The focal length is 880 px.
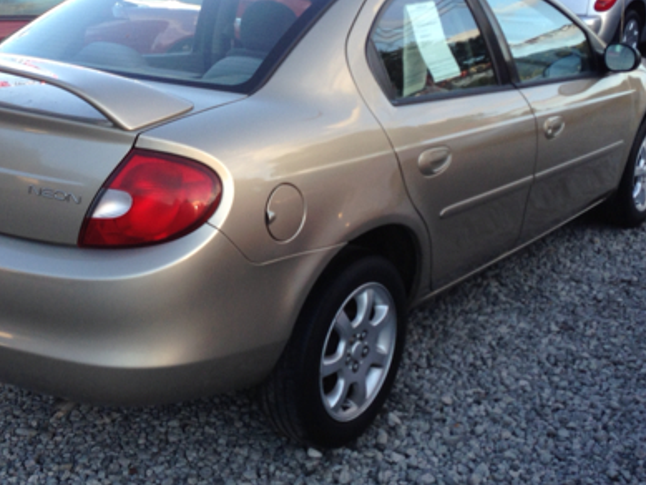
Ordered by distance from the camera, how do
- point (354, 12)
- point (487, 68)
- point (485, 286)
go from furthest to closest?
1. point (485, 286)
2. point (487, 68)
3. point (354, 12)

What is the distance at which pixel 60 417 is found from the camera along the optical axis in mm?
3077

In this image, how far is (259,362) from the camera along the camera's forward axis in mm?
2528

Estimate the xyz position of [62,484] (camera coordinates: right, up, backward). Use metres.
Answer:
(-0.81, -0.74, -2.73)

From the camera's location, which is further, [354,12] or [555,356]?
[555,356]

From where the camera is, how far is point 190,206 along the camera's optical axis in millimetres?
2262

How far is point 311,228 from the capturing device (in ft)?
8.29

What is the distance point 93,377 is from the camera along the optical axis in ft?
7.61

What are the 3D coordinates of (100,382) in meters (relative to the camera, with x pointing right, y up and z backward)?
(-0.59, -0.37, -2.33)

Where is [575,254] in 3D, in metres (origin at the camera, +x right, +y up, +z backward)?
(1.33, -0.06, -4.70)

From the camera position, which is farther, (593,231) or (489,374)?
(593,231)

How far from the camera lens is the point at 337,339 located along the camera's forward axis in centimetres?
282

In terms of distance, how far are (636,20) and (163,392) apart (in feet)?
28.6

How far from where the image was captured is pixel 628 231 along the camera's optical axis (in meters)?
5.03

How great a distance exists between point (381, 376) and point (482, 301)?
123cm

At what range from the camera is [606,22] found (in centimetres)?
886

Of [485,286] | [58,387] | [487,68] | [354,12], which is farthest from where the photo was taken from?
[485,286]

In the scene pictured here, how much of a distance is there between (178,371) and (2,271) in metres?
0.54

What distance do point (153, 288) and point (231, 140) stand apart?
1.48ft

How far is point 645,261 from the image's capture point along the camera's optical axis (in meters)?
4.63

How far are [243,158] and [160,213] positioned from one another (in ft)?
0.90

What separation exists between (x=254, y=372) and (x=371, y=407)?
0.62 metres
